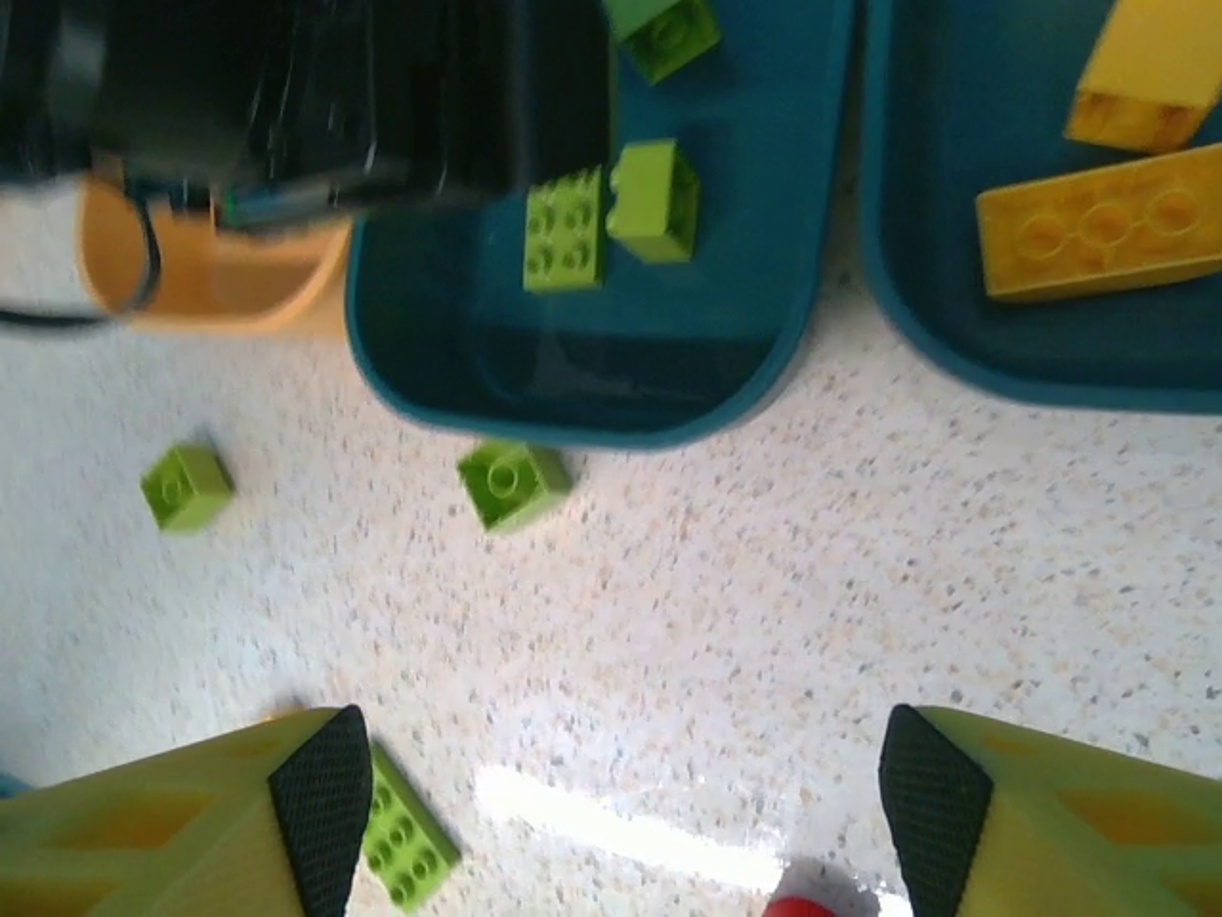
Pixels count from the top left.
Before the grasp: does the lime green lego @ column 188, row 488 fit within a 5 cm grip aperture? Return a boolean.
True
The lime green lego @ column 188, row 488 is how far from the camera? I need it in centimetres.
Its depth is about 36.0 cm.
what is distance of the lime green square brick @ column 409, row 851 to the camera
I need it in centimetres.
30.4 cm, roughly.
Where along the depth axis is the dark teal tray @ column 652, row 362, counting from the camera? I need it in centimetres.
Estimated at 28.3 cm.
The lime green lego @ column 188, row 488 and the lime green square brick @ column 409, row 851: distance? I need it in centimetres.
Estimated: 19.9 cm.
